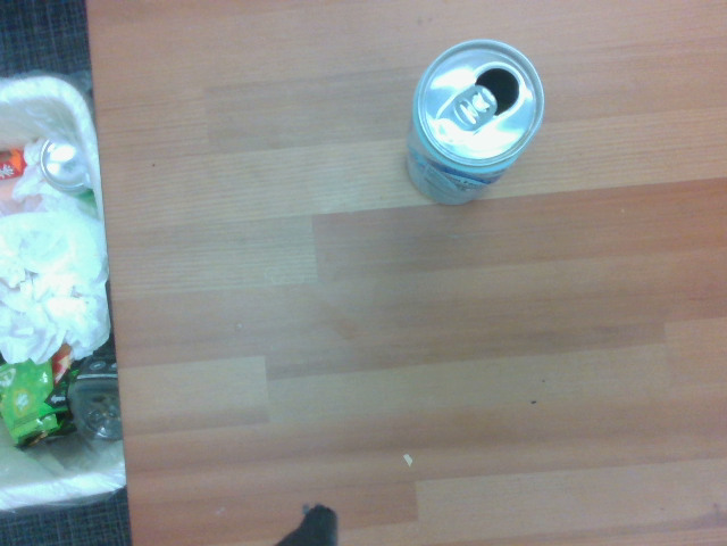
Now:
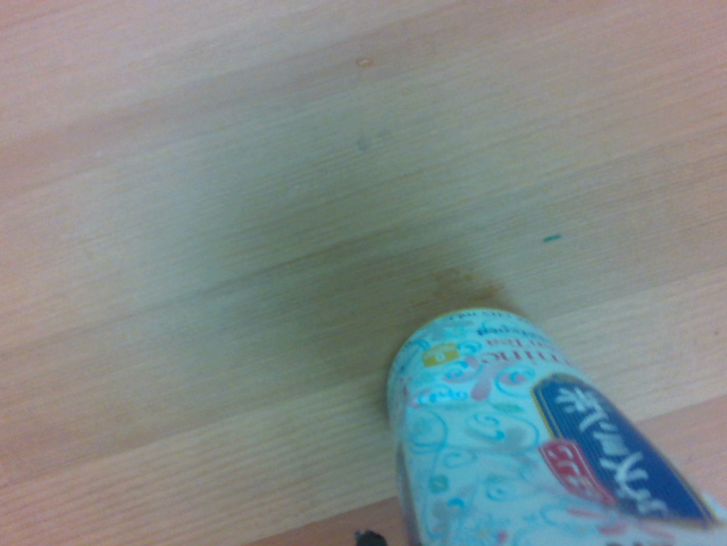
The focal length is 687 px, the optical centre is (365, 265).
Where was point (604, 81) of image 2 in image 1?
[532, 19]
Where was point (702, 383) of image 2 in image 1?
[562, 180]
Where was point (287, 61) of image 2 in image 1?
out of view
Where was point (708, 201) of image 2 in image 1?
[575, 86]
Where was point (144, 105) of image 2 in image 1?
out of view
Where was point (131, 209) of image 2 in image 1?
[307, 32]
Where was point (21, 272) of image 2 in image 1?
[252, 49]
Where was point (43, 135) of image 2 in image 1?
out of view
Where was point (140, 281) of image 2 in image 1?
[302, 65]
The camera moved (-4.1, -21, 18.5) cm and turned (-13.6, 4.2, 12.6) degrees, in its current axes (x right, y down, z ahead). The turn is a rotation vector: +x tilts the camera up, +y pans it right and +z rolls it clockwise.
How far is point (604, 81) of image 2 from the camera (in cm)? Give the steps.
Same point in image 1: (532, 19)
Lens distortion: small
With the camera's turn undone = (532, 19) rotated by (13.6, -4.2, -12.6) degrees = (415, -211)
Shift in y = -211 - 81 = -292 px
Pixels from centre = -211 - 265 = -476 px
Depth = (focal length * move down - pixels from centre * move ahead) / shift = (687 * (-21) - (-476) * 18.5) / (-292) = (-14427 - (-8806)) / (-292) = -5621 / (-292) = 19.2 cm
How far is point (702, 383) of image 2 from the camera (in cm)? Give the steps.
Same point in image 1: (562, 180)
Lens distortion: small
With the camera's turn undone = (562, 180) rotated by (13.6, -4.2, -12.6) degrees = (477, -28)
Shift in y = -28 - 383 = -411 px
Pixels from centre = -28 - 265 = -293 px
Depth = (focal length * move down - pixels from centre * move ahead) / shift = (687 * (-21) - (-293) * 18.5) / (-411) = (-14427 - (-5420.5)) / (-411) = -9006.5 / (-411) = 21.9 cm
